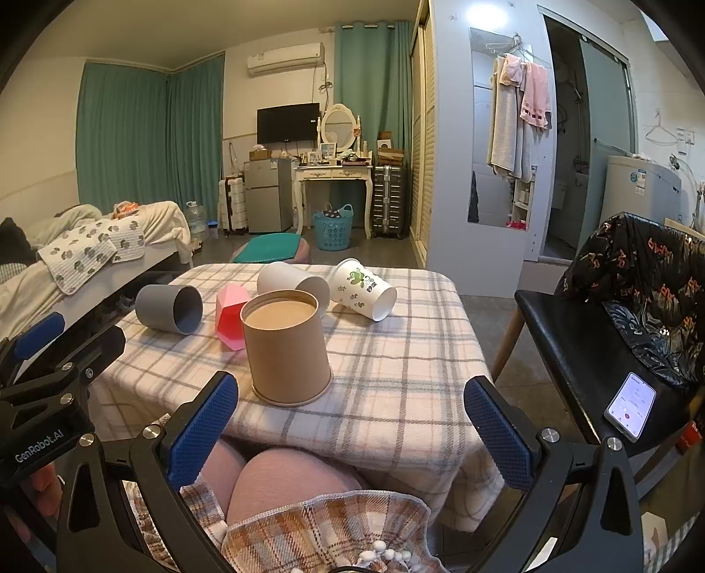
1. please estimate depth for the surface at (x=198, y=97)
From where the picture was taken, the surface at (x=198, y=97) is about 241.8 centimetres away.
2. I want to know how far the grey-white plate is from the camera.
I don't see a grey-white plate.
3. Do you see a small table anywhere? True or false?
True
4. Camera distance of the pink faceted cup?
Seen from the camera, the pink faceted cup lies at a depth of 30.2 centimetres.
